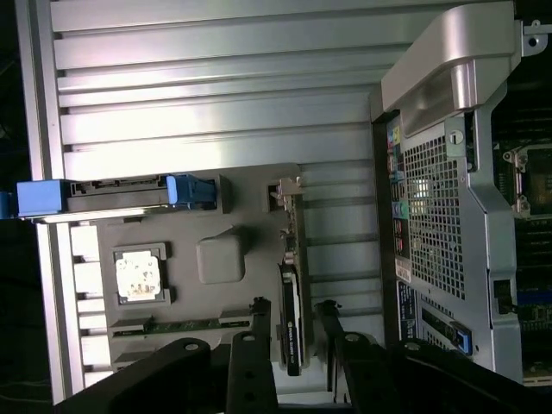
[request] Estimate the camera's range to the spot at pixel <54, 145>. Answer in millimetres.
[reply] 363
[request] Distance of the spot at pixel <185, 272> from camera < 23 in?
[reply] yep
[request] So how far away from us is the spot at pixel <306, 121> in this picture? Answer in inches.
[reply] 14.1
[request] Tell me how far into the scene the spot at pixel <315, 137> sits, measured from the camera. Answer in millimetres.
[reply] 359
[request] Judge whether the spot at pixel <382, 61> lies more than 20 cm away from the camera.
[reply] yep
